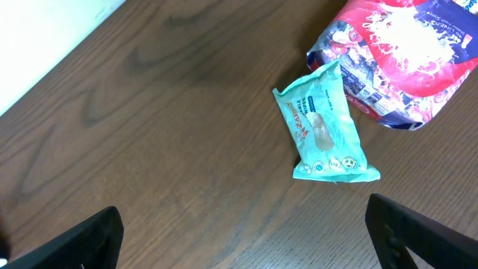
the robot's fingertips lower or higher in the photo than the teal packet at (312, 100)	lower
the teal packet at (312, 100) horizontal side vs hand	right
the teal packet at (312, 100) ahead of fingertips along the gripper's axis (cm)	17
